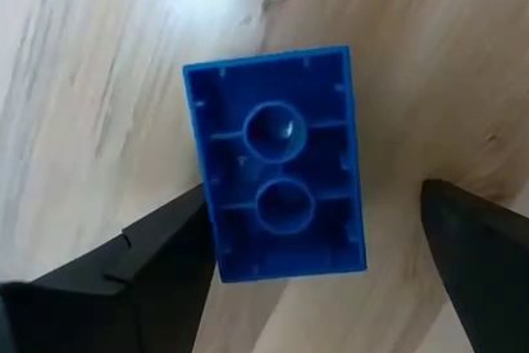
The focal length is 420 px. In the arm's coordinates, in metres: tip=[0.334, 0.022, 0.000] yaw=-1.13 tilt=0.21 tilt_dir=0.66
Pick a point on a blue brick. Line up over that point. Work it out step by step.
Blue brick: pixel (270, 103)
Going straight down, the gripper lands at: (320, 200)
Gap right in the image ≈ -0.010 m
Gap up in the image ≈ 0.027 m
Image right, in the arm's axes = (cos(yaw), sin(yaw)) = (cos(-1.13), sin(-1.13)) = (0.427, -0.904)
Image up, in the arm's axes = (-sin(yaw), cos(yaw)) = (0.904, 0.427)
Move = gap right × image right + gap up × image up = -0.010 × (0.427, -0.904) + 0.027 × (0.904, 0.427) = (0.020, 0.021) m
New position = tip + move = (0.334, 0.022) + (0.020, 0.021) = (0.354, 0.043) m
Length of the move = √(0.020² + 0.021²) = 0.029 m
Lined up before moving (within 0.02 m)? 0.029 ≥ 0.02, so no
